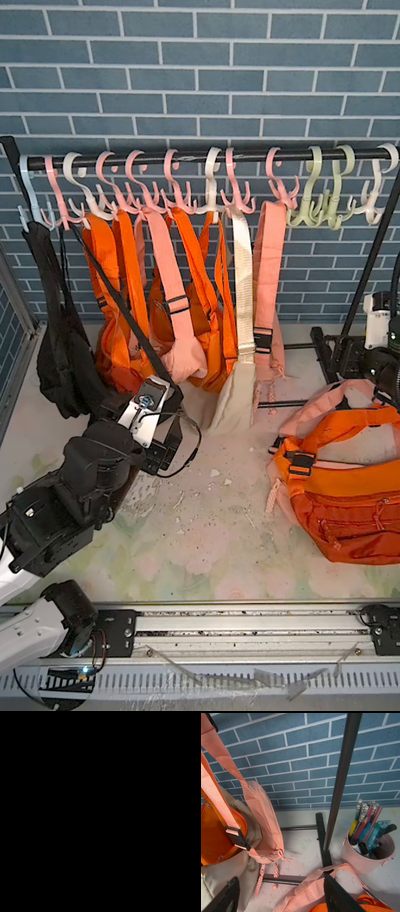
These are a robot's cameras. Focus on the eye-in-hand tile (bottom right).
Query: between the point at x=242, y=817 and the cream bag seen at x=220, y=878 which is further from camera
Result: The point at x=242, y=817
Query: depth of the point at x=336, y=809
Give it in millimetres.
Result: Around 232 mm
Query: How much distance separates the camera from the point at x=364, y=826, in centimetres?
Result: Around 28 cm
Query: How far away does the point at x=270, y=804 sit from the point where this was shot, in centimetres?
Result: Around 31 cm
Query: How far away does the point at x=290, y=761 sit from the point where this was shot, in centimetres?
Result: Around 40 cm
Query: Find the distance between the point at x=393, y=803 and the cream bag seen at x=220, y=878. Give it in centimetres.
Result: Around 64 cm
